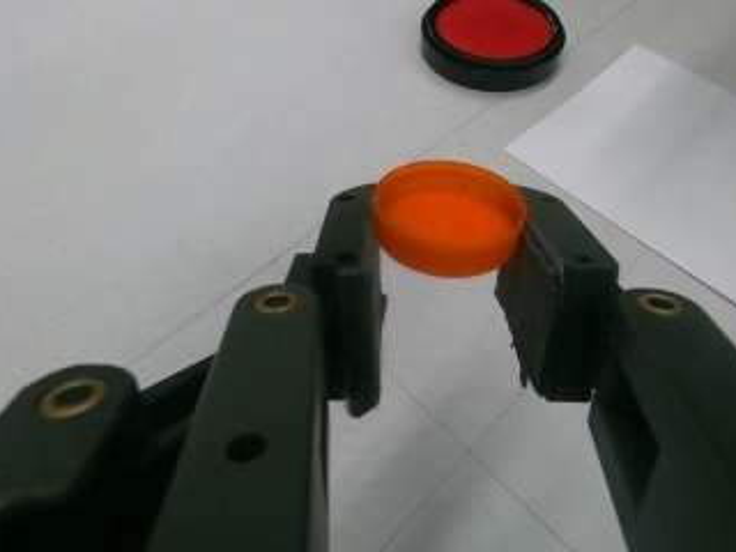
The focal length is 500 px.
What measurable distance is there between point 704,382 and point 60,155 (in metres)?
0.23

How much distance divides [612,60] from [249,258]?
0.654 ft

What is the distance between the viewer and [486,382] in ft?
0.50

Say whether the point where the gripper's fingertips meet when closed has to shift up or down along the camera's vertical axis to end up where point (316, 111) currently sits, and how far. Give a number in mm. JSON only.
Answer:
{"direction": "up", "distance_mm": 68}

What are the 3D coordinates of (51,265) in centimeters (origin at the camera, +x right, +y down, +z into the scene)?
(-11.0, -0.4, 18.3)

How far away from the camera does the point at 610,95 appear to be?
22.4cm

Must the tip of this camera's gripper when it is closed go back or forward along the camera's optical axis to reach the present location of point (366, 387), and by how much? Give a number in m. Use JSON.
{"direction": "back", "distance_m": 0.022}

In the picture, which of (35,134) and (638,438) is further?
(35,134)

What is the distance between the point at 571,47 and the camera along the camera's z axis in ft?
0.80

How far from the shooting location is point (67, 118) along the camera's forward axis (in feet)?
0.74

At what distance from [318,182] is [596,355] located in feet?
0.47

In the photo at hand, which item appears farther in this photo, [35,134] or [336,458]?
[35,134]

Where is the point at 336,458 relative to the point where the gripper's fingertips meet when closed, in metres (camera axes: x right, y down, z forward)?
(-0.022, 0.056, 0.035)

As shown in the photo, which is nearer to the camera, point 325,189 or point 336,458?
point 336,458

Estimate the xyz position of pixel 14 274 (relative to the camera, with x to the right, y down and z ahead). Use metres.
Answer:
(-0.121, 0.000, 0.181)

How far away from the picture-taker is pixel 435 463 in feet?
0.46

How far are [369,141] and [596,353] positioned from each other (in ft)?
0.51

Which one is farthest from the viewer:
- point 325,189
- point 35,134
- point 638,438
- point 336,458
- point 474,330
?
point 35,134

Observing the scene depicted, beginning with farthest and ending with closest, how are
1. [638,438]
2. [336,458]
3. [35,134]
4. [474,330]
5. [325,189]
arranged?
[35,134]
[325,189]
[474,330]
[336,458]
[638,438]

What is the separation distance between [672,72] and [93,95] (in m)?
0.27

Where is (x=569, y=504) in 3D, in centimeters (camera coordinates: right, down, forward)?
(5.5, 6.3, 13.2)

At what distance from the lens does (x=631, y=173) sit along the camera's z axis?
19.7cm

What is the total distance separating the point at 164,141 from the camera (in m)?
0.21

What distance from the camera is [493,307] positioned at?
0.17 meters

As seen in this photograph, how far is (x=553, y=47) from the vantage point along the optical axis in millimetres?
224

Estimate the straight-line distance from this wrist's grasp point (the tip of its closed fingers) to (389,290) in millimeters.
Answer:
66
